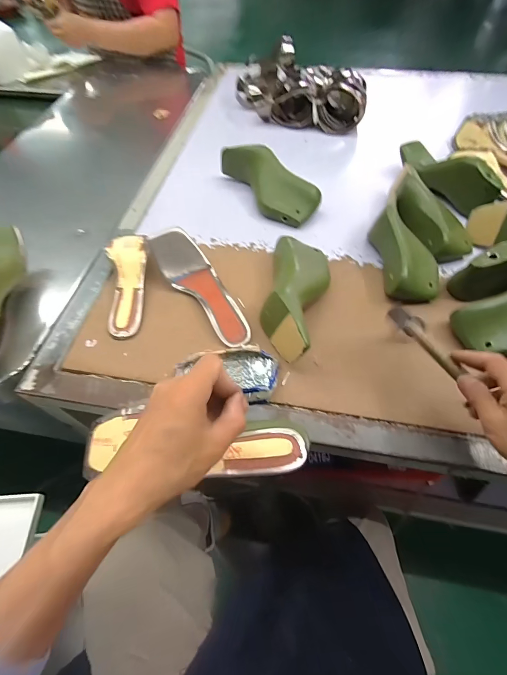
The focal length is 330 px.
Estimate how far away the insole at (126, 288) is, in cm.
52.9
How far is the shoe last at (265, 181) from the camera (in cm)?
64.4
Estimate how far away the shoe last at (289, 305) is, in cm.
48.9
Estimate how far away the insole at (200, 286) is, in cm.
50.7
